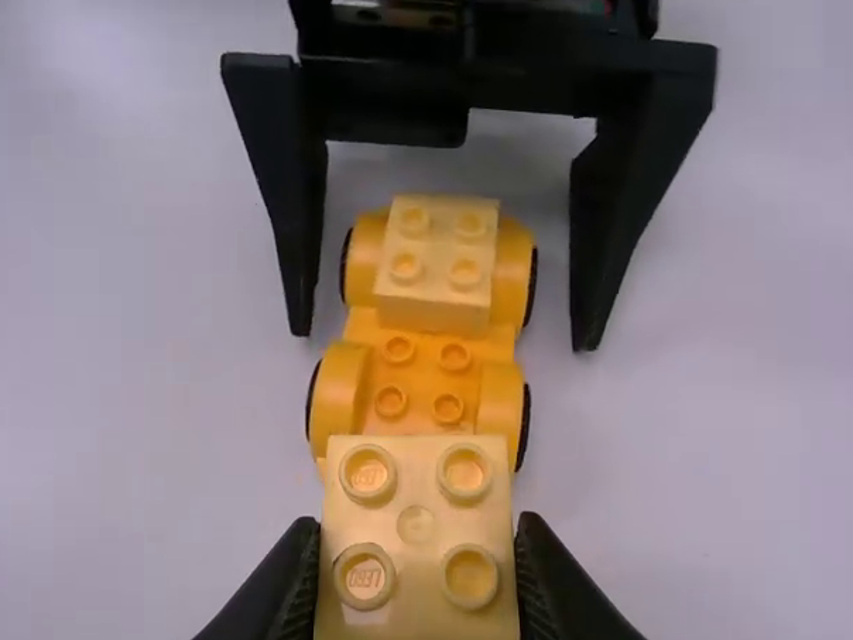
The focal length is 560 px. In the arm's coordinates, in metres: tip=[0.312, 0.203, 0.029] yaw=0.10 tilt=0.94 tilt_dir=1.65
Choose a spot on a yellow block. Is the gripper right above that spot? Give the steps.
Yellow block: pixel (417, 585)
Spot straight below the gripper: (421, 548)
Error right in the picture ≈ -0.001 m
Error up in the picture ≈ -0.007 m
Picture right, in the arm's axes = (cos(yaw), sin(yaw)) = (cos(0.10), sin(0.10)) = (0.995, 0.100)
Picture up, in the arm's axes = (-sin(yaw), cos(yaw)) = (-0.100, 0.995)
Move = error right × picture right + error up × picture up = -0.001 × (0.995, 0.100) + (-0.007) × (-0.100, 0.995) = (0.000, -0.007) m
Goal = tip + move = (0.312, 0.203) + (0.000, -0.007) = (0.312, 0.196) m
Distance to move = √(0.000² + (-0.007)²) = 0.007 m
Lined up (within 0.02 m)? 0.007 < 0.02, so yes
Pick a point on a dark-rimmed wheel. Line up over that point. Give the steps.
Dark-rimmed wheel: pixel (526, 392)
Spot straight below the gripper: (421, 548)
Error right in the picture ≈ 0.030 m
Error up in the picture ≈ 0.046 m
Picture right, in the arm's axes = (cos(yaw), sin(yaw)) = (cos(0.10), sin(0.10)) = (0.995, 0.100)
Picture up, in the arm's axes = (-sin(yaw), cos(yaw)) = (-0.100, 0.995)
Move = error right × picture right + error up × picture up = 0.030 × (0.995, 0.100) + 0.046 × (-0.100, 0.995) = (0.025, 0.049) m
Goal = tip + move = (0.312, 0.203) + (0.025, 0.049) = (0.337, 0.252) m
Distance to move = √(0.025² + 0.049²) = 0.055 m
Lined up to begin with (within 0.02 m)? 0.055 ≥ 0.02, so no
